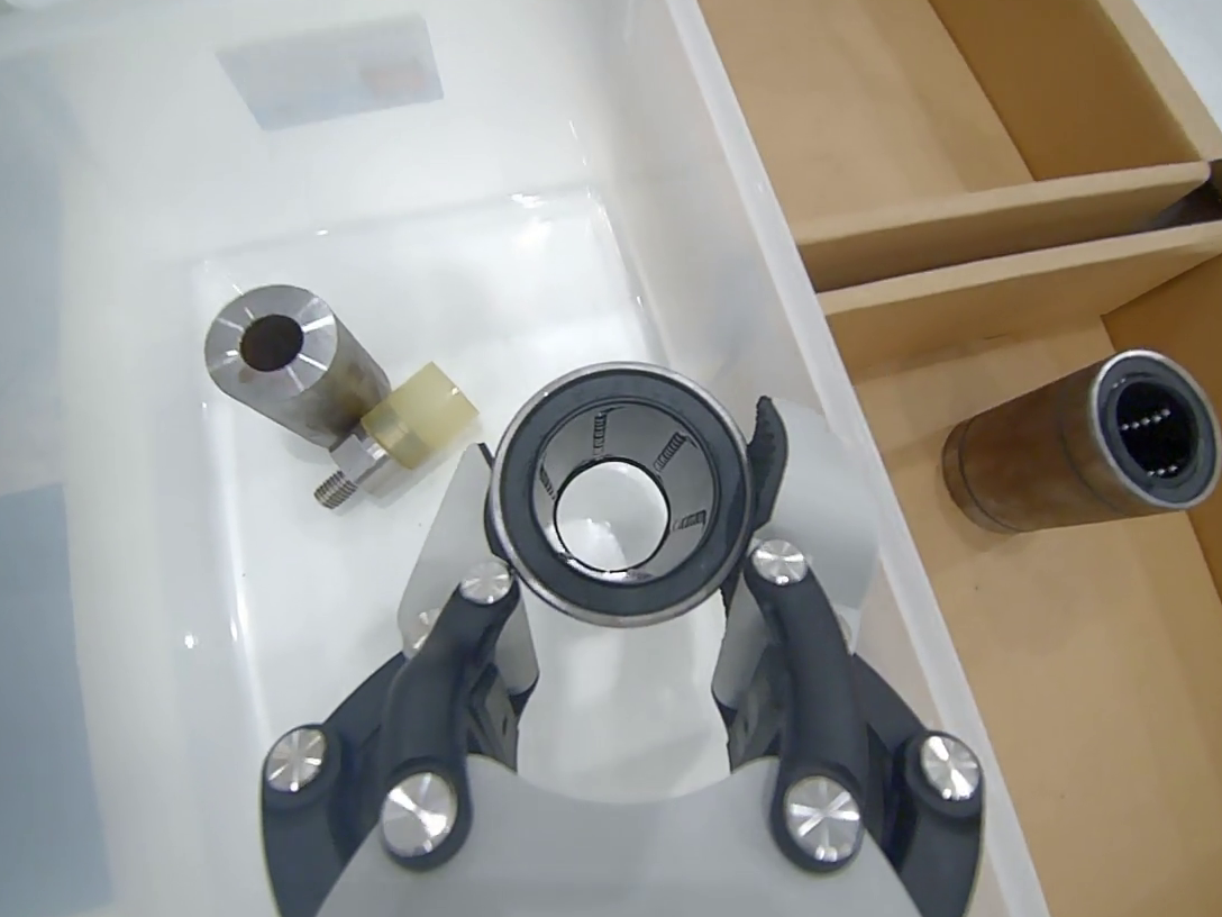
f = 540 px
Which half of a mirrored copy of this photo contains the part of the cardboard box at (1010,194), right or left?
A) left
B) right
A
If you kept only the pixel columns with index below width / 2, would the part of the cardboard box at (1010,194) still be visible?
A) yes
B) no
B
Which way should a virtual pan shift the view, left or right, so that the steel cylinder at (1091,457) drifts toward the centre?
A) left
B) right
B
